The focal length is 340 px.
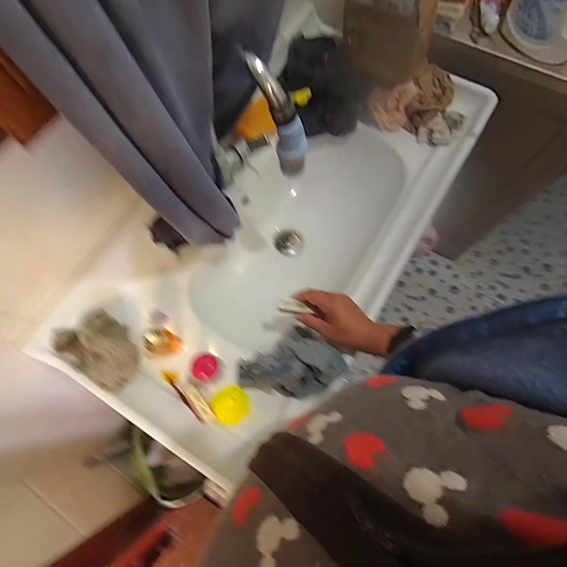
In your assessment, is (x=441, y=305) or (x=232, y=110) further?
(x=441, y=305)

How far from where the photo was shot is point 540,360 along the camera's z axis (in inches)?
7.97

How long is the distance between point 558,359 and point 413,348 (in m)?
0.137

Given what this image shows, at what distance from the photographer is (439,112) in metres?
0.700

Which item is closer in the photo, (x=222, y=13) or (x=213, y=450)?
(x=222, y=13)

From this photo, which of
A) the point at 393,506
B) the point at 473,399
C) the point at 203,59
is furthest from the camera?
the point at 203,59

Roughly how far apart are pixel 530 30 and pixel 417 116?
291 millimetres

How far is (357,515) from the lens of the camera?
0.167 meters

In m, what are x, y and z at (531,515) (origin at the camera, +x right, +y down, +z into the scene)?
(0.098, 0.092, 0.133)

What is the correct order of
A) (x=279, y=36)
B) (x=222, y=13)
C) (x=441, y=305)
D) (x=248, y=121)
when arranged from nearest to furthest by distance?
1. (x=222, y=13)
2. (x=248, y=121)
3. (x=279, y=36)
4. (x=441, y=305)

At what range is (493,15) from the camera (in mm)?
739

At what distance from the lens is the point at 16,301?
0.505 m

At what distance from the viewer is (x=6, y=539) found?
576 millimetres

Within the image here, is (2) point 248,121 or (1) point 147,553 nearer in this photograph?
(2) point 248,121

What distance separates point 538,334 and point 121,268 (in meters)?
0.619

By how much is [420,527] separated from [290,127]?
16.61 inches

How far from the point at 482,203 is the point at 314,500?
1323 mm

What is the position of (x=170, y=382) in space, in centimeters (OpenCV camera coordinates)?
(-19.8, 17.4, 59.2)

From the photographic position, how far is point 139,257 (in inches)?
25.03

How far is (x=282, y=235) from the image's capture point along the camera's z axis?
2.671 ft

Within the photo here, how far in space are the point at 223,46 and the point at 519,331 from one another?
19.24 inches

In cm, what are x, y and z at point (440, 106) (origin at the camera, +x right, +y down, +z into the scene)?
(32.3, -36.5, 69.6)

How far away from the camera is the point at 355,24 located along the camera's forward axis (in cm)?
66.3
